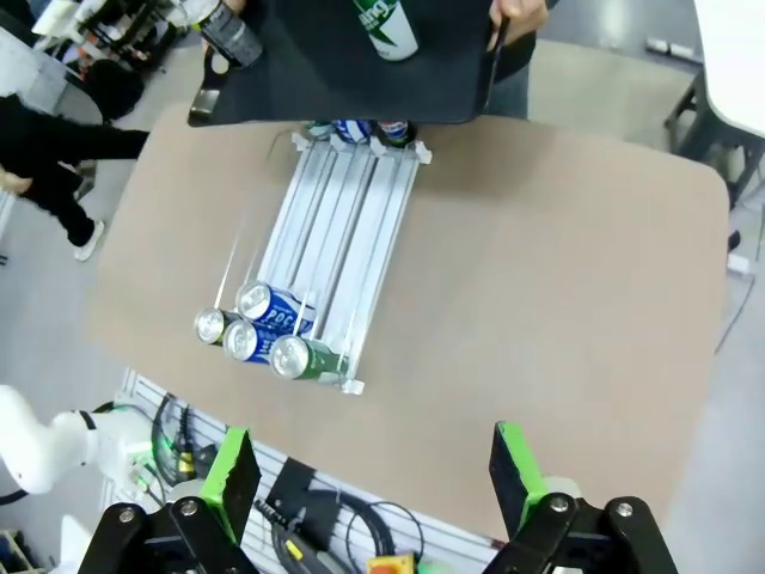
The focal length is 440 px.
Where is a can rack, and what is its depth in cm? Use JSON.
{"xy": [328, 251], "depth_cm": 66.4}
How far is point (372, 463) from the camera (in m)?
0.582
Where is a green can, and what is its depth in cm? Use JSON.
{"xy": [299, 359], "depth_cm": 49.4}
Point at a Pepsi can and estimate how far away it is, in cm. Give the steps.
Location: (271, 307)
Edges: (268, 327), (282, 290)
Apparent size = √((282 - 268)² + (327 - 290)²) = 40 px
Actual size ≈ 5.1 cm
Depth = focal length · actual size / apparent size = 440 · 5.1 / 40 = 56.1 cm
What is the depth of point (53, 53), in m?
2.183
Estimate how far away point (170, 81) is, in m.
2.325
